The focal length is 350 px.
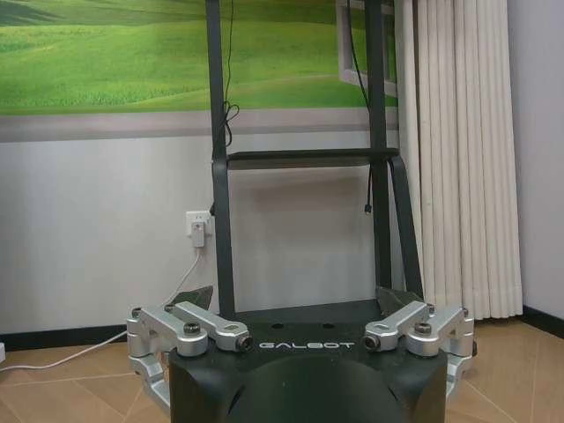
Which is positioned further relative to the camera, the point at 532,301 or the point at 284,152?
the point at 532,301

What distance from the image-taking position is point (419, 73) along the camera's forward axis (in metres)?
1.111

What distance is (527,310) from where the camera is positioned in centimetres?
117.6

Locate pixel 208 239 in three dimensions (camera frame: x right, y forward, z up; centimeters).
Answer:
(-23.7, 119.0, -8.5)

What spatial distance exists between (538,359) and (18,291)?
1.593 metres

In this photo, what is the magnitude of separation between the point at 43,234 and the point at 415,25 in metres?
1.413

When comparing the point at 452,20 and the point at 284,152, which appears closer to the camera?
the point at 284,152

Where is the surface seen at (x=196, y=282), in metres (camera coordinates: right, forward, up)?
(-0.279, 1.199, -0.236)

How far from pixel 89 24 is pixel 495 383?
1582mm

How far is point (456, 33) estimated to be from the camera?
1119 mm

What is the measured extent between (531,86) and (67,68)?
1.513 m

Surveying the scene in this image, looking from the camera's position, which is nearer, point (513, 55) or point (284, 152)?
point (284, 152)

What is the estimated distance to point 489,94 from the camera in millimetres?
1132

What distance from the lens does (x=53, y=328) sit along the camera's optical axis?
3.796 feet

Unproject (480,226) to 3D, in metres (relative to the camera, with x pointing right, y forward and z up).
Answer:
(0.680, 1.145, -0.038)

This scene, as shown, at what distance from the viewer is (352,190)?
125.0cm

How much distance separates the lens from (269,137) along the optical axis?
121.0cm

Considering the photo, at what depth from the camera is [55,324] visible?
115.7cm

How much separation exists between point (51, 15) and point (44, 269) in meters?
0.833

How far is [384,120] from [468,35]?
0.389 meters

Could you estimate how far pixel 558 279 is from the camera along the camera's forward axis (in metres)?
1.064
